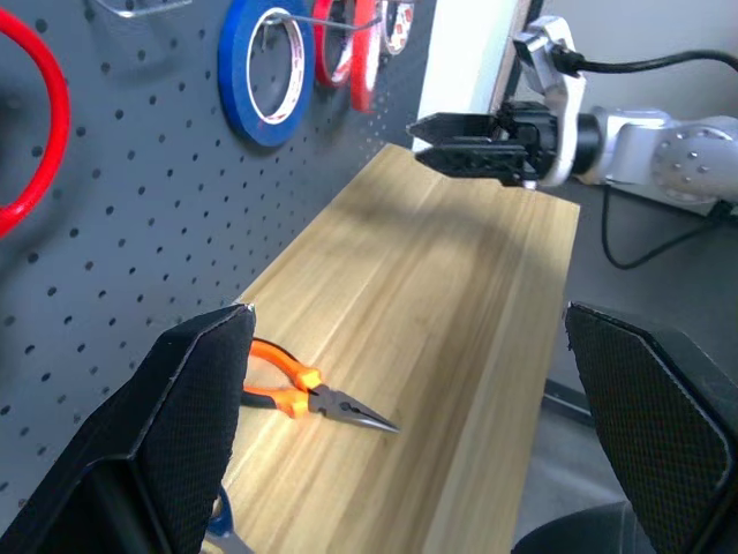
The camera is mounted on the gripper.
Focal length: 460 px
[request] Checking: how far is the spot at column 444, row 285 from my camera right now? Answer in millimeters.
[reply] 465
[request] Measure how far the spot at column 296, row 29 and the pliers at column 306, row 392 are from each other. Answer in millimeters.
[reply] 279
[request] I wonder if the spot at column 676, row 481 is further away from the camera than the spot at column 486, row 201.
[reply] No.
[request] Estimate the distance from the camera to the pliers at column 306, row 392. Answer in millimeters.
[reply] 356
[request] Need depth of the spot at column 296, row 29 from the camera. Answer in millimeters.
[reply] 339
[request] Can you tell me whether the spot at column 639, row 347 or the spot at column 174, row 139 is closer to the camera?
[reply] spot at column 639, row 347
